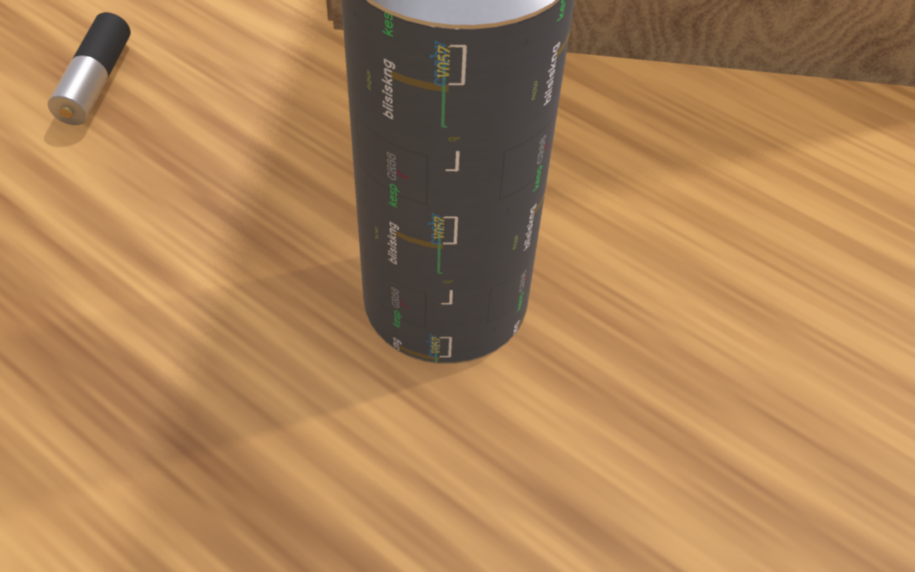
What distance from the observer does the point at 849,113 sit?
376 millimetres

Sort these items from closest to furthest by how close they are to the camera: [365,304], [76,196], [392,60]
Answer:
[392,60], [365,304], [76,196]

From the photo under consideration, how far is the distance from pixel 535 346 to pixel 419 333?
0.137 ft

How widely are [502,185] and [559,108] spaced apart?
147 mm

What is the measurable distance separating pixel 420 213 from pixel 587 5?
17.2cm

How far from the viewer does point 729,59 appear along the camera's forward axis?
0.387m

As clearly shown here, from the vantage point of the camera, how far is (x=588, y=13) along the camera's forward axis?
377 millimetres

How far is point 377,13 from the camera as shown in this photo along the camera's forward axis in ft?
0.656

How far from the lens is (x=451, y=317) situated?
275 mm

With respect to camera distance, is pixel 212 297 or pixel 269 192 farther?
pixel 269 192

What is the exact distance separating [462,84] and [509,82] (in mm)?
11

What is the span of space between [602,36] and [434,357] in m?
0.167

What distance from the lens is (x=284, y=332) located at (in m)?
0.304

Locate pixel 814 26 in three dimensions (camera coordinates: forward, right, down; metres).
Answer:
(0.370, 0.138, -0.100)

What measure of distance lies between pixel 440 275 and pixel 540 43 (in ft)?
0.249

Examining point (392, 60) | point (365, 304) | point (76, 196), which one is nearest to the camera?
point (392, 60)

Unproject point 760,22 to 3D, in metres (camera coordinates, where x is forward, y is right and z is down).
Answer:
(0.372, 0.117, -0.102)

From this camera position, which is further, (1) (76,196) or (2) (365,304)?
(1) (76,196)

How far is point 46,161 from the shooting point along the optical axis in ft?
1.136

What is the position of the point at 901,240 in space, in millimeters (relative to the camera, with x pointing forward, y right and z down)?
(337, 156, -16)

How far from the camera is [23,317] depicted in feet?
0.999

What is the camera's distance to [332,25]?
39.9 cm

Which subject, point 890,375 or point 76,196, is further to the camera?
point 76,196
